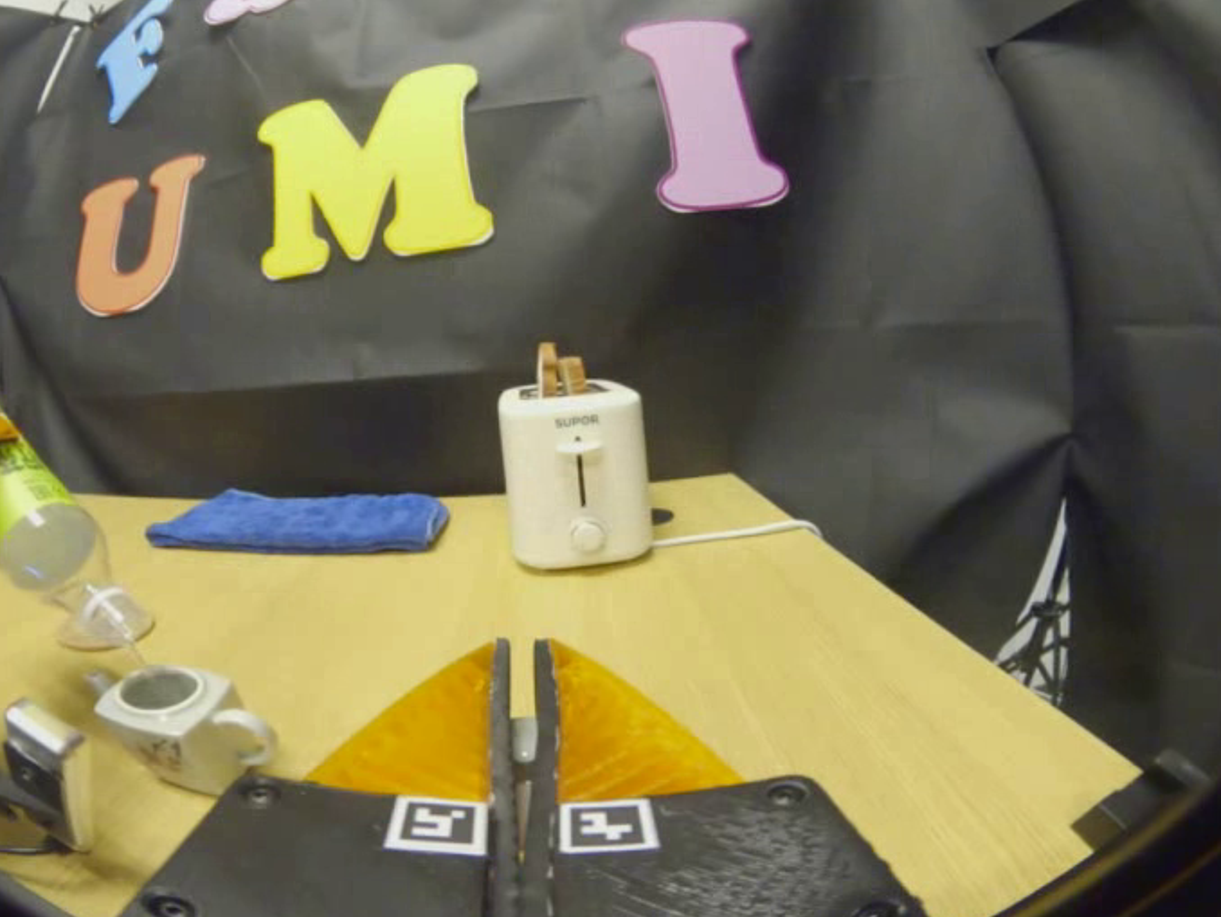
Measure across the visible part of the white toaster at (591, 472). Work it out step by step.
Real size ≈ 12.2 cm
Opposite edges: (505, 480), (647, 468)
Apparent size = √((647 - 505)² + (480 - 468)²) = 143 px
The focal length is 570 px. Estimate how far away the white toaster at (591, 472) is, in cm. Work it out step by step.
Distance from the camera = focal length · real size / apparent size = 570 · 12.2 / 143 = 48.6 cm
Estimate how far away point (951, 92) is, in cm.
50.2
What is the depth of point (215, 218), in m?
0.774
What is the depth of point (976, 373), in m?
0.541
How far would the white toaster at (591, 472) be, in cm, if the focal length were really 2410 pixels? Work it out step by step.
Distance from the camera = focal length · real size / apparent size = 2410 · 12.2 / 143 = 205.6 cm
